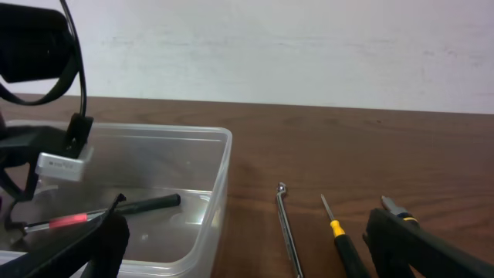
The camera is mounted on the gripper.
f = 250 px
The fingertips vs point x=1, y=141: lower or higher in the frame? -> Lower.
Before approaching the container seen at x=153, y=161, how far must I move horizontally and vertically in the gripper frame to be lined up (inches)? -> Left: 5.0 inches and down: 4.0 inches.
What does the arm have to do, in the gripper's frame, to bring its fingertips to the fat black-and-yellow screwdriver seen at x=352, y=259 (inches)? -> Right: 4.2 inches, down: 5.6 inches and forward: 4.2 inches.
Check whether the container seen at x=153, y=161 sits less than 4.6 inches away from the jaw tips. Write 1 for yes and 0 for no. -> 0
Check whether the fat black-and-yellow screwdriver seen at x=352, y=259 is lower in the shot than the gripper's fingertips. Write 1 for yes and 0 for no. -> 1.
